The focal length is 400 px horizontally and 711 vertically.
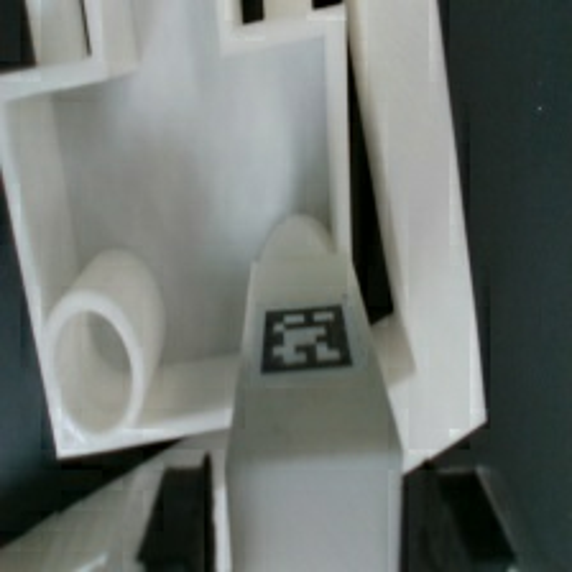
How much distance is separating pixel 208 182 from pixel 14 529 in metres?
0.129

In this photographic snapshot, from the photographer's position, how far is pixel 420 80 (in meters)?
0.119

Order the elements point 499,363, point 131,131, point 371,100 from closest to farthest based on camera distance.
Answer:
1. point 371,100
2. point 131,131
3. point 499,363

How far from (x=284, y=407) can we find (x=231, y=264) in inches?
3.07

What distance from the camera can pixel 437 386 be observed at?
0.138 metres

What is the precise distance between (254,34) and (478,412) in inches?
4.09

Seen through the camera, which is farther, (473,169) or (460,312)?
(473,169)

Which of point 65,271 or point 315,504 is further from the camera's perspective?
point 65,271

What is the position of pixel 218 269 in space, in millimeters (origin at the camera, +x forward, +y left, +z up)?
(157, 28, 3)

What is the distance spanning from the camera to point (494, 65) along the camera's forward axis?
0.146 m

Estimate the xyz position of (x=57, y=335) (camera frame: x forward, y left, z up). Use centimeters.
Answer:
(13.1, 7.5, -1.0)

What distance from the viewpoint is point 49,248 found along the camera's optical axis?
0.437ft

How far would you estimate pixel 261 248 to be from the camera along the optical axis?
0.157 m

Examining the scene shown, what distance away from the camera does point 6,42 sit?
0.462 ft

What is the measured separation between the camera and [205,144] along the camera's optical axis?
148mm

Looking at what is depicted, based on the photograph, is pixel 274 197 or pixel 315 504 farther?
pixel 274 197

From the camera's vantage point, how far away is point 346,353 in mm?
95

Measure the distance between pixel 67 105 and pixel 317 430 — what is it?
11.6 cm

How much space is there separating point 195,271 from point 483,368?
121mm

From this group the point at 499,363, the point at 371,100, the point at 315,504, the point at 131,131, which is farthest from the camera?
the point at 499,363

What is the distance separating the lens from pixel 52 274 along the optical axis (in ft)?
0.439

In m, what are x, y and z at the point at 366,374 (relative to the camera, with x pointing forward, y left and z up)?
(0.090, -0.017, -0.012)

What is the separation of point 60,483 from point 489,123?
7.64 inches
